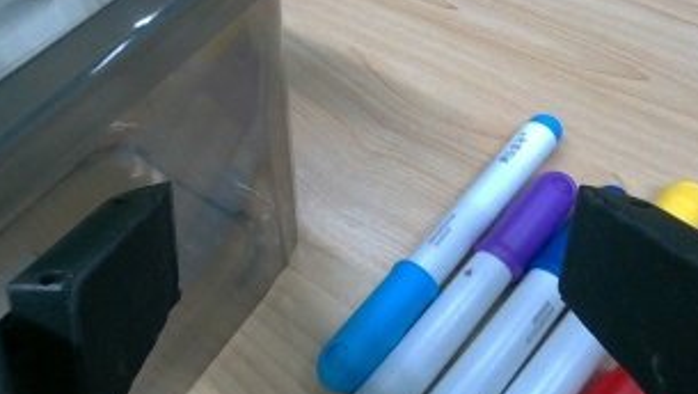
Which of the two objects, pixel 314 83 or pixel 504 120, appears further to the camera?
pixel 314 83

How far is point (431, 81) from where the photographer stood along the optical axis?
0.785 feet

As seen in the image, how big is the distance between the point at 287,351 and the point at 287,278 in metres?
0.028

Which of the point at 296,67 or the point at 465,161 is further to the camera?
the point at 296,67

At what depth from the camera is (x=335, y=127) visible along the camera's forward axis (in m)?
0.226

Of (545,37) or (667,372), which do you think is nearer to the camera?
(667,372)

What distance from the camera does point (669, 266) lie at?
0.069 metres

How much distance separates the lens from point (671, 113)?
21.7 centimetres

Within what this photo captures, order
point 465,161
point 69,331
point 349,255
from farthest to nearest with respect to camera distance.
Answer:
1. point 465,161
2. point 349,255
3. point 69,331

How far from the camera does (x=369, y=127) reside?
225mm

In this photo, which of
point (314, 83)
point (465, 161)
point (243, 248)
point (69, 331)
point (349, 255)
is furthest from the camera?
point (314, 83)

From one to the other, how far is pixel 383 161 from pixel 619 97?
109mm

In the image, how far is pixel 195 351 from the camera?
0.158 m

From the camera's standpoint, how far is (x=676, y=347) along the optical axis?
2.68 inches

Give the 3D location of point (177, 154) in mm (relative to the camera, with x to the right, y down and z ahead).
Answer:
(-40, -10, 112)

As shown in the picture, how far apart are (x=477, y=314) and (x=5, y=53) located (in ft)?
0.927

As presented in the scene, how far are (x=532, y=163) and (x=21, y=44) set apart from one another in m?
0.277

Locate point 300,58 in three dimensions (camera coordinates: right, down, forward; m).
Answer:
(-0.025, -0.072, 0.256)

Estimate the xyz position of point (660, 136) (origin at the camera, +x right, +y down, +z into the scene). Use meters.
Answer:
(0.127, -0.025, 0.211)

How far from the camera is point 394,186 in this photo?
0.205 metres

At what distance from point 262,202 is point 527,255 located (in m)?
0.089

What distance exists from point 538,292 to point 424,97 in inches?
4.27

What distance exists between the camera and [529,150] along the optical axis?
0.193 meters
